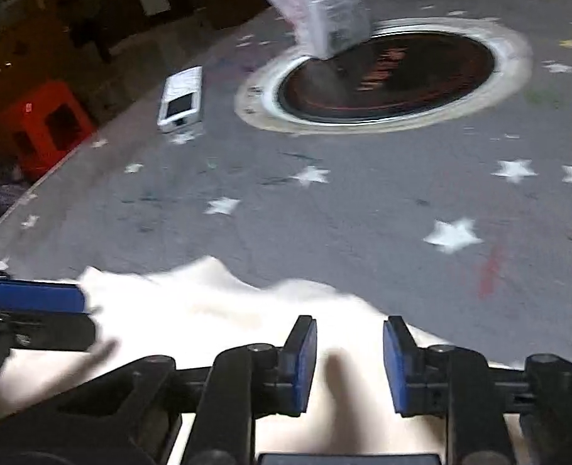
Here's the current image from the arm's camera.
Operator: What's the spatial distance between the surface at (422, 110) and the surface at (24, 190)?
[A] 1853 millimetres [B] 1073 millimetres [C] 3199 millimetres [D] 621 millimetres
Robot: A
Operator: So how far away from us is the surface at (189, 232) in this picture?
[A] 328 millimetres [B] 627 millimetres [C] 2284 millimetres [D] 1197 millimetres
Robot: A
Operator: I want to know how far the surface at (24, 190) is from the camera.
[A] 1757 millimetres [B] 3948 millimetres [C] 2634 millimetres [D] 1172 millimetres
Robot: A
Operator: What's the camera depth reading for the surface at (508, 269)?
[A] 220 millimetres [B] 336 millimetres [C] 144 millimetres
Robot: A
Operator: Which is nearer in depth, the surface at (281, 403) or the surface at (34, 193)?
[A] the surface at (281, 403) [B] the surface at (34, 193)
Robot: A
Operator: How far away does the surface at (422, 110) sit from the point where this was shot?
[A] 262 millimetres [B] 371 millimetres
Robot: B
